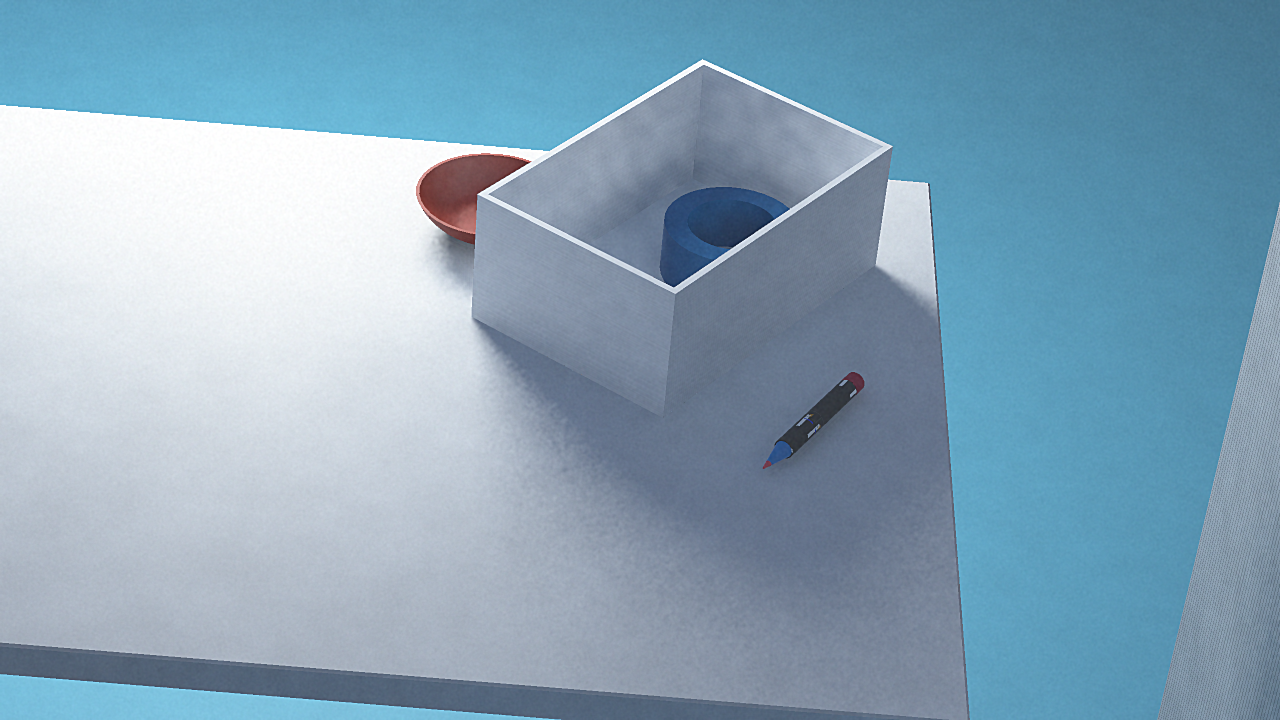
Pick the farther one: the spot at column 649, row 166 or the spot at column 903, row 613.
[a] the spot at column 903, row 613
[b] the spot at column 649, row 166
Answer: [b]
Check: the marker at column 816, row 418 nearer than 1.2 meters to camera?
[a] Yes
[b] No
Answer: [b]
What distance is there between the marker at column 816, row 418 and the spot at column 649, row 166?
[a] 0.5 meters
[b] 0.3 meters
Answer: [b]
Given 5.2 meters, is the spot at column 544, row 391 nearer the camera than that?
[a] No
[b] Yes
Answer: [b]
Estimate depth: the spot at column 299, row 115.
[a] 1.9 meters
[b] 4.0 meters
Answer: [b]
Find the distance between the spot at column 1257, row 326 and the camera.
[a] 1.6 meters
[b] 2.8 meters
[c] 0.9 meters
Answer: [b]
